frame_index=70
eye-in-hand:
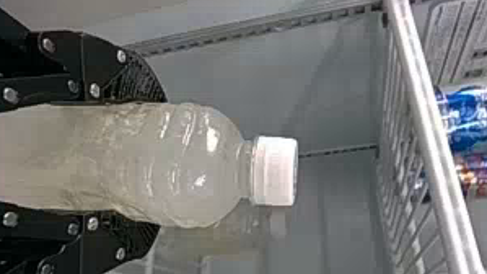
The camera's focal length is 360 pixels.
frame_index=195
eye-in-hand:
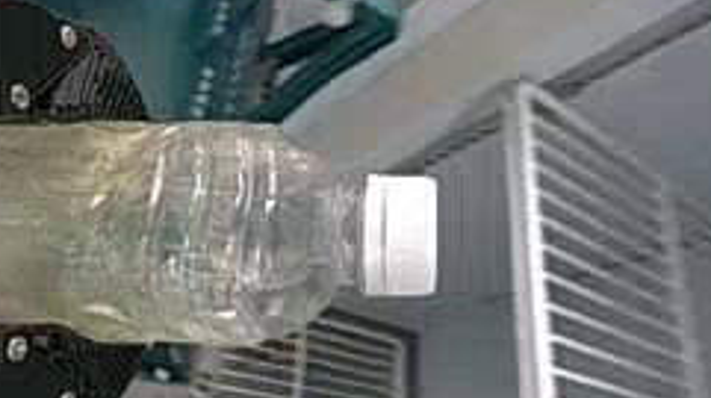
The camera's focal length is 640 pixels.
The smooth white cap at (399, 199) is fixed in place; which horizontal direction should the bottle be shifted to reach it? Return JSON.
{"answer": "right"}
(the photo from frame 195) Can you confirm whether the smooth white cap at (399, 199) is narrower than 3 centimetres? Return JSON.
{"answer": true}
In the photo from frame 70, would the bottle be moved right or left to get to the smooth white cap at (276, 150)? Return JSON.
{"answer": "right"}
